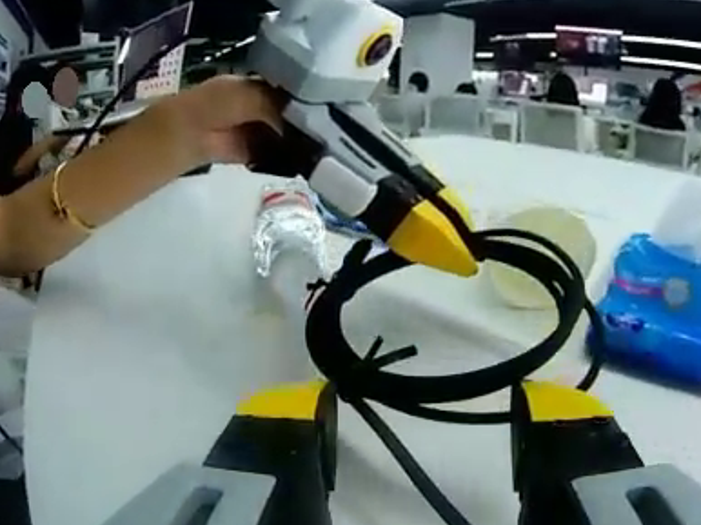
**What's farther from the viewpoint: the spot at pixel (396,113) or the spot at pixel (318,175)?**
the spot at pixel (396,113)

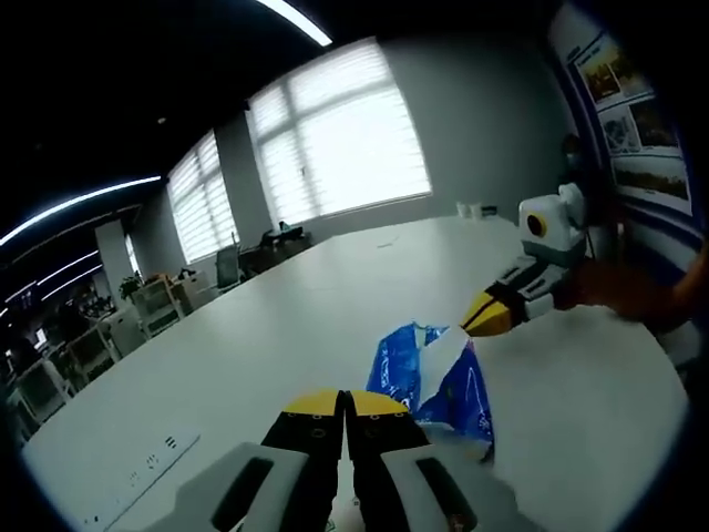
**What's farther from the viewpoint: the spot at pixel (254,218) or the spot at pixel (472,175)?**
the spot at pixel (254,218)

